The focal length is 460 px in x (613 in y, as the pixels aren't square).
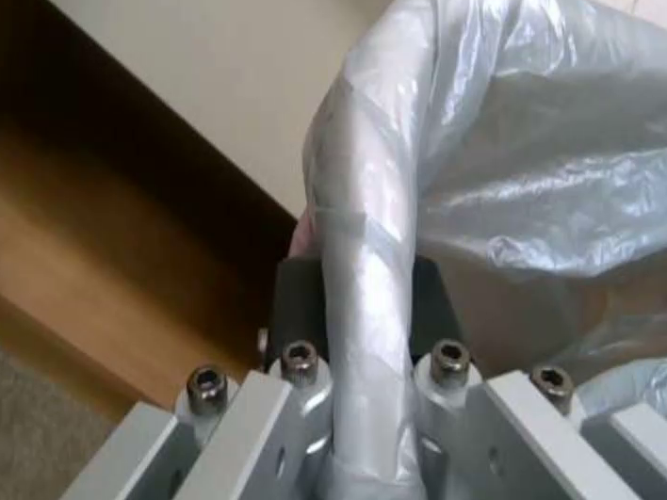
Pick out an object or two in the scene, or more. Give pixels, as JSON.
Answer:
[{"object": "bag", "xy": [570, 145]}]

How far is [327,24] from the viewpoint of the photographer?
257 mm

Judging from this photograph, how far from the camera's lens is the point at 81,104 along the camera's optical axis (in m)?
0.540

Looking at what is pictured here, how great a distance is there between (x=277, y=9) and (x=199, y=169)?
0.406 metres

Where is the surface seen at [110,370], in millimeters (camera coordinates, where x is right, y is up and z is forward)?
(-201, -82, 402)

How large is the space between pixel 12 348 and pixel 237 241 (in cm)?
27.7

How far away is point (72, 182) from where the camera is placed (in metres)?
0.473

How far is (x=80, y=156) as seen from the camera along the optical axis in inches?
19.54

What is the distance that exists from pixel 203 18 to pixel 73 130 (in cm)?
33.9

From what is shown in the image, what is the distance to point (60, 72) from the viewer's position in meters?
0.544

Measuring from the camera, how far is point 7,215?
40.4cm

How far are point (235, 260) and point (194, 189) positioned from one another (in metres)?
0.092

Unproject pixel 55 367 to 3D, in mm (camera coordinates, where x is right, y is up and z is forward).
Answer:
(-258, -82, 409)

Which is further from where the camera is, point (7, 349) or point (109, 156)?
point (109, 156)

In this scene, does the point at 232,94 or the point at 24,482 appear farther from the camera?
the point at 24,482

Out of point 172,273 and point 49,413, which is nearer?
point 49,413

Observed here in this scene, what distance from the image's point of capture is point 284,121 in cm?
28.4

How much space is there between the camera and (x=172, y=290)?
495 millimetres
